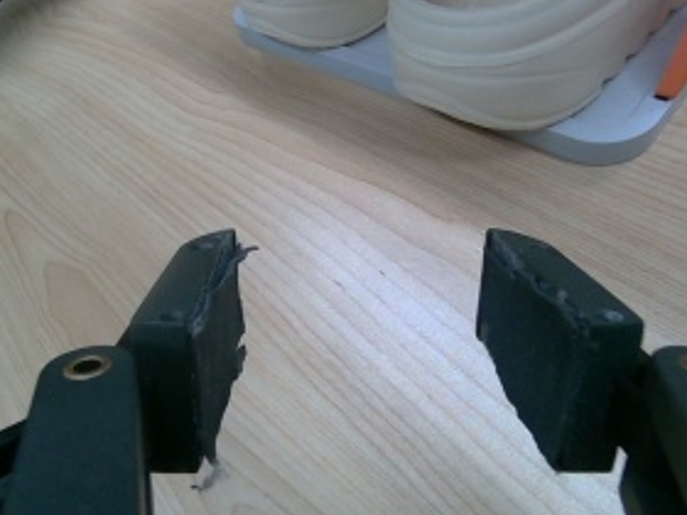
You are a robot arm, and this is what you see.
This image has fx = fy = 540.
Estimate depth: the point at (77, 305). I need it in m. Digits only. 0.238
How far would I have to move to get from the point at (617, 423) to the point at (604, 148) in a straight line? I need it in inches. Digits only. 6.0
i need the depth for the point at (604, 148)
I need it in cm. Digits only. 20.1
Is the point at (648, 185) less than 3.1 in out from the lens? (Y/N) N.
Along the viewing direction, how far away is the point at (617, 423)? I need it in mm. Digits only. 76
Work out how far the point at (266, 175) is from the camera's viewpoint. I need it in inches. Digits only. 9.9
